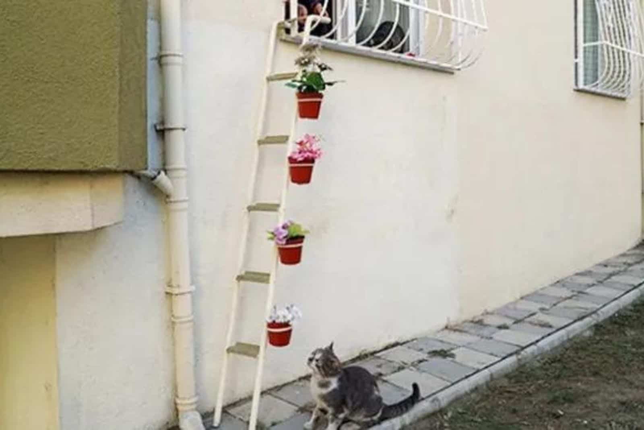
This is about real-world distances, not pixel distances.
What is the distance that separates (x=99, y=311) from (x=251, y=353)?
2.70 ft

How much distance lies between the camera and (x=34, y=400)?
291 centimetres

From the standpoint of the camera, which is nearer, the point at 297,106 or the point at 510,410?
the point at 297,106

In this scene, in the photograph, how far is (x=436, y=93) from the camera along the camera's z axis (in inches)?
198

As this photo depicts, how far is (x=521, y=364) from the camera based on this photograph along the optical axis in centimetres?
458

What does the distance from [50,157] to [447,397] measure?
2.79 meters

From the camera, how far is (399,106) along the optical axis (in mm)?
4688

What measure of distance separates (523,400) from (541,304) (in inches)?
87.0

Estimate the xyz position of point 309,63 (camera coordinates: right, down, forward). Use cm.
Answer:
(-7, -82, 336)

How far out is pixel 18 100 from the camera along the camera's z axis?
2084 millimetres

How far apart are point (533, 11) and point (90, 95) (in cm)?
527

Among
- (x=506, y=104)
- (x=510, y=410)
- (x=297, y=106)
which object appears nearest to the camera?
(x=297, y=106)

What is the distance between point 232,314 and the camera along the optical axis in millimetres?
3516

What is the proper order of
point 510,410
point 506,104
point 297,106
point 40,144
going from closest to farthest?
point 40,144
point 297,106
point 510,410
point 506,104

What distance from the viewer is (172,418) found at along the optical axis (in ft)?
10.9

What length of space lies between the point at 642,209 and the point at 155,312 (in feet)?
26.5

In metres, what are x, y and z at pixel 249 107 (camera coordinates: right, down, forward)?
(-0.42, -0.63, 3.63)

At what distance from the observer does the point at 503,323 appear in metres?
5.42

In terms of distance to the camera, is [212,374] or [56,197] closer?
[56,197]

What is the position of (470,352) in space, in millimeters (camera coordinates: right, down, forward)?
(1110, 1029, 4652)

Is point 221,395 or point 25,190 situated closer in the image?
point 25,190

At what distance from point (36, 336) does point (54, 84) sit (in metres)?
1.30

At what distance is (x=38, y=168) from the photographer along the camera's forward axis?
2.15 metres
